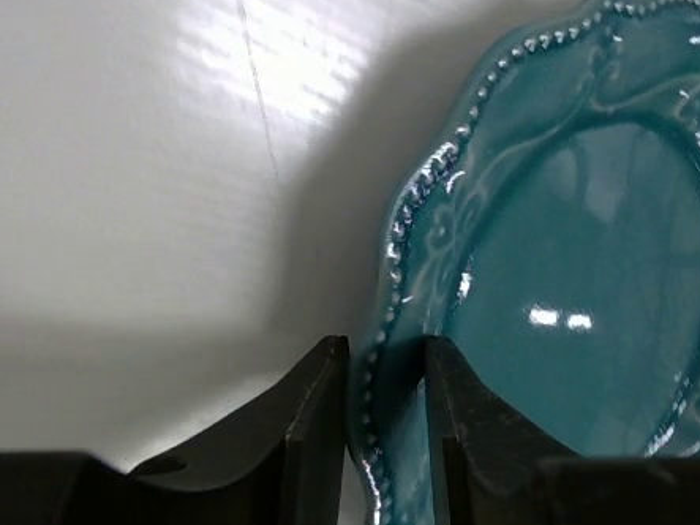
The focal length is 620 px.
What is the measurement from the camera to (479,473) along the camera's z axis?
62mm

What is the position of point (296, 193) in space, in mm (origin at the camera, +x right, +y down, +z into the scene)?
(-12, -15, 140)

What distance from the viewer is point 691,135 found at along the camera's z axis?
18.3 cm

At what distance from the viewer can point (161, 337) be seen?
0.434 feet

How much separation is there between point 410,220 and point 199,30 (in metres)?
0.06

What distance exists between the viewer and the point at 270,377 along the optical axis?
146 millimetres

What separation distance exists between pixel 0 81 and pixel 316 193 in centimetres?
6.2

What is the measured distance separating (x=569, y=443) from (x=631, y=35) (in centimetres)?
12.3

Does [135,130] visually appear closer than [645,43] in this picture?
Yes

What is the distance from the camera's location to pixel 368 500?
5.47 inches

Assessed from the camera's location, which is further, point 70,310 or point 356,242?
point 356,242

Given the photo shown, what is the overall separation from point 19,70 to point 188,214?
0.124 feet

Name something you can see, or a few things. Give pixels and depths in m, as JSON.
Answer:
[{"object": "dark teal scalloped plate", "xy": [610, 255], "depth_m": 0.182}, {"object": "white table", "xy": [106, 160], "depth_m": 0.120}]

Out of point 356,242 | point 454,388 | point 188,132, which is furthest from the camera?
point 356,242

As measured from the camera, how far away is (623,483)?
1.23 inches

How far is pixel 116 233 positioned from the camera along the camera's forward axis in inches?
4.88

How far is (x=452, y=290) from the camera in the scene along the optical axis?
150 mm

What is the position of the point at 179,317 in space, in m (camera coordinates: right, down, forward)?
(-0.035, 0.012, 0.133)
